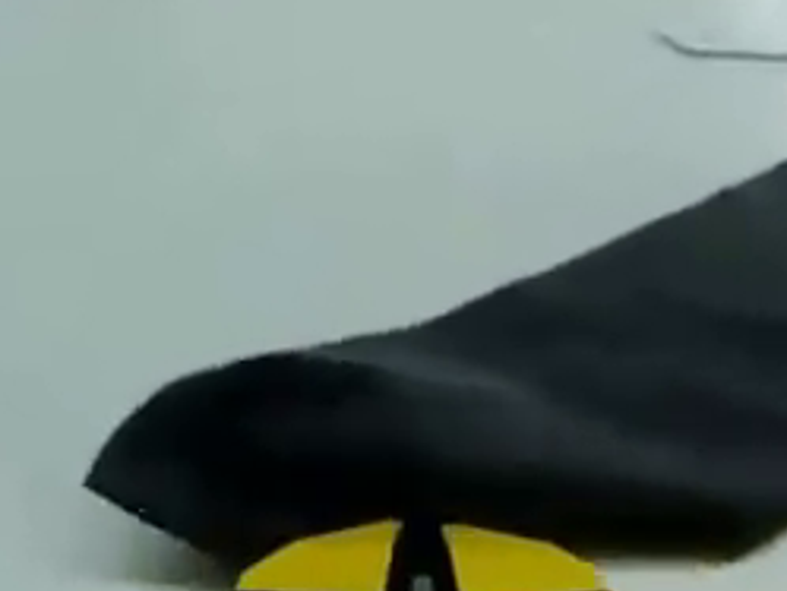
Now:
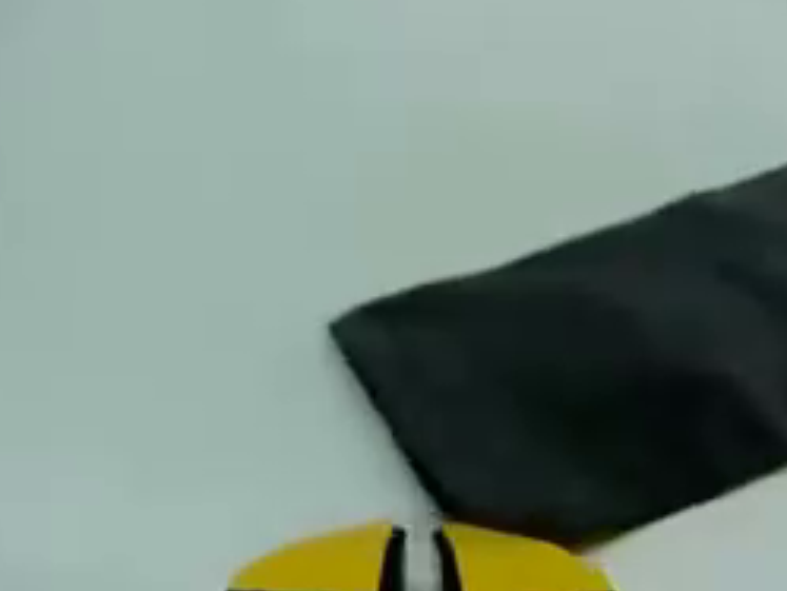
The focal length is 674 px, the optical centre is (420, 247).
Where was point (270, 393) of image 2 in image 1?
[44, 554]
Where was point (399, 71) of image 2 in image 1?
[221, 154]
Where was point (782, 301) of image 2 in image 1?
[632, 420]
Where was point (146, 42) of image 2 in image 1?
out of view
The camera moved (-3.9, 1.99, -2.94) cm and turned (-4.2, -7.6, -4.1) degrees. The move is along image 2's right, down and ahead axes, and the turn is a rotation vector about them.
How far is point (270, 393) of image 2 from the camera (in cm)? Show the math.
In image 1: (44, 554)
Lens distortion: too large to triangulate
Estimated depth ≈ 18.8 cm
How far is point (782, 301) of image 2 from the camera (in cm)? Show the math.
In image 1: (632, 420)
Lens distortion: too large to triangulate
Estimated depth ≈ 18.4 cm
